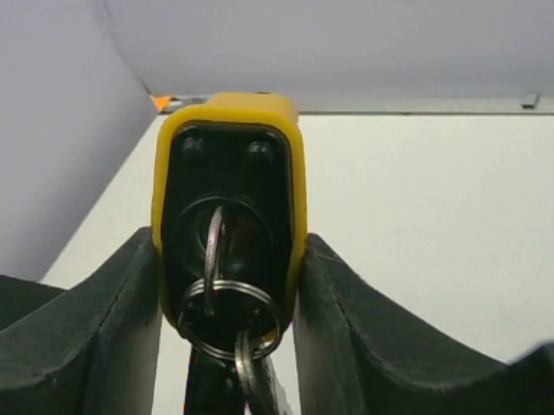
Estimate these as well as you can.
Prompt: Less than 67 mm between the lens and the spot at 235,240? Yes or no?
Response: No

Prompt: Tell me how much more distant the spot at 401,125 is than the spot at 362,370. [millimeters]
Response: 617 mm

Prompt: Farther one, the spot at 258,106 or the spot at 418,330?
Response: The spot at 258,106

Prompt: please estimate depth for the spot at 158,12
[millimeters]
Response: 793 mm

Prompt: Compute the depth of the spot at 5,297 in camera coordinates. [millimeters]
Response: 180 mm

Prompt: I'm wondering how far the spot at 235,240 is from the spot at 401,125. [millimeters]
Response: 595 mm

